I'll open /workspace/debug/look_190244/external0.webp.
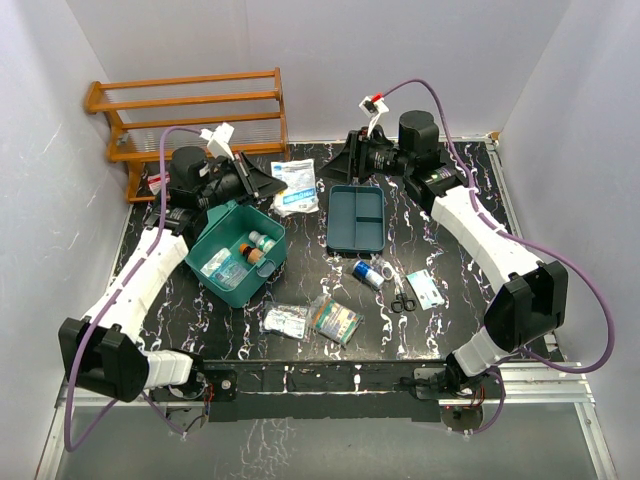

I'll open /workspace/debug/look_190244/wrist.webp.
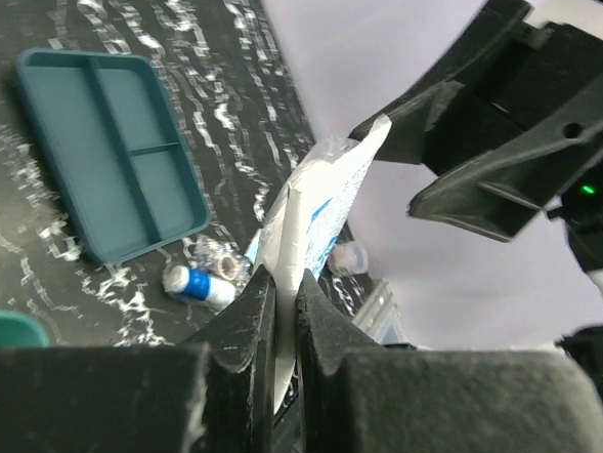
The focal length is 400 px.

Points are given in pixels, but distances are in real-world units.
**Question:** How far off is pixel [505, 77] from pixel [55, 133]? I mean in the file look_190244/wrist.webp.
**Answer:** Roughly 390 mm.

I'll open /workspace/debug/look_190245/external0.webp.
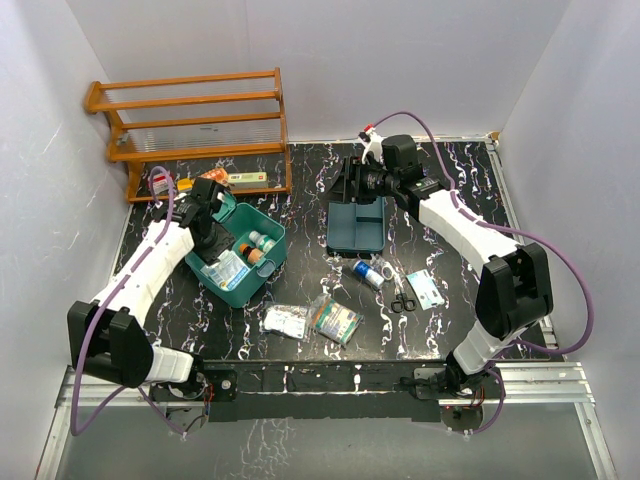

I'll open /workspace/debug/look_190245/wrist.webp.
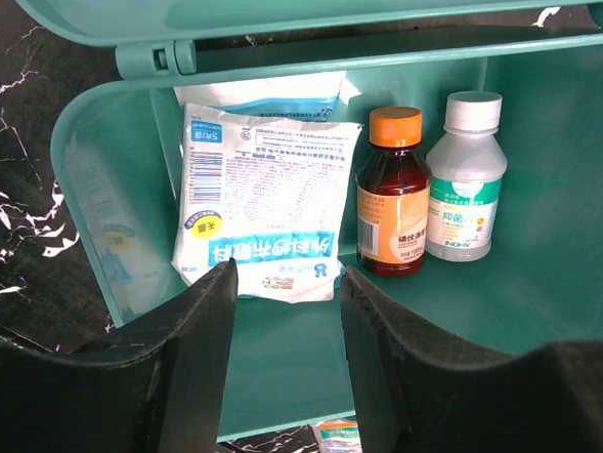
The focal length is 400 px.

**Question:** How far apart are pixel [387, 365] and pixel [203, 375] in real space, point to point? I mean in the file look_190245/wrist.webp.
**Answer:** Best guess: 47 mm.

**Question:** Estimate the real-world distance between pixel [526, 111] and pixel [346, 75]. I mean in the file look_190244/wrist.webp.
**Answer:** Best guess: 609 mm.

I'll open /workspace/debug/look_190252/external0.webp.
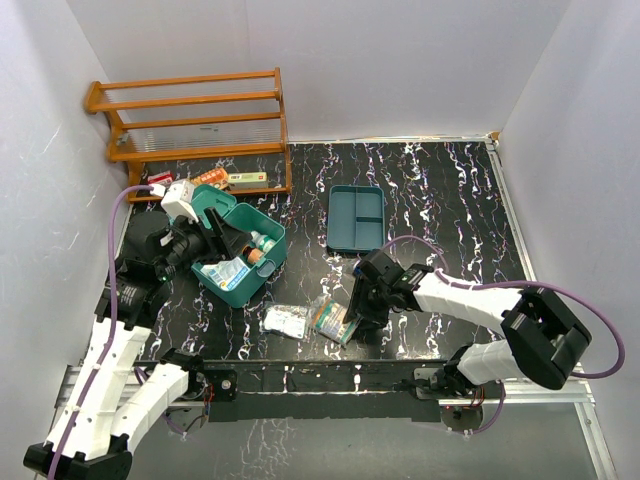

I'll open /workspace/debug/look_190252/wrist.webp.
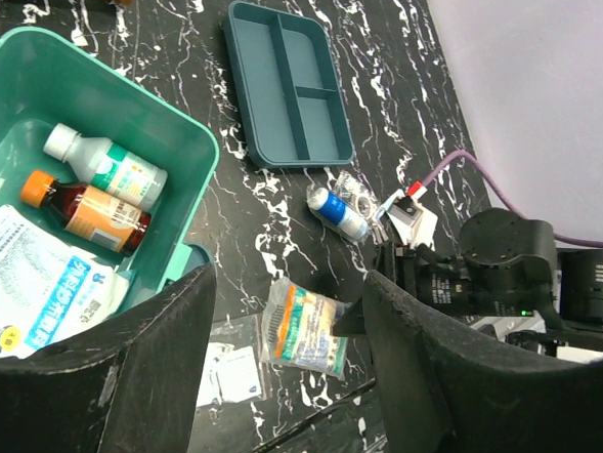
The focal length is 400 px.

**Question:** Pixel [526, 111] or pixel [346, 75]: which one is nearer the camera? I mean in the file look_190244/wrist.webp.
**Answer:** That would be pixel [526, 111].

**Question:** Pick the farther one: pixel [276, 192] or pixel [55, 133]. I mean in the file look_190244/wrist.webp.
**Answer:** pixel [276, 192]

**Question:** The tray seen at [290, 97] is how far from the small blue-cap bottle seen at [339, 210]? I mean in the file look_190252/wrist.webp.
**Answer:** 162 mm or so.

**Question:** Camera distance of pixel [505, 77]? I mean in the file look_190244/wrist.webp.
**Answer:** 223 mm or so.

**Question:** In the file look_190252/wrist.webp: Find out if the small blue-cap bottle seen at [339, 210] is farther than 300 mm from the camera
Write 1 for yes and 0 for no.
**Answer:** 1

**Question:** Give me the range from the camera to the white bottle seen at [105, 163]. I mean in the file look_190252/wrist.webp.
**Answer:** Close to 337 mm.

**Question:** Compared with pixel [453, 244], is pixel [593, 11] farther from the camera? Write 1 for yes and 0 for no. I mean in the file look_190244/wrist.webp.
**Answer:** 0

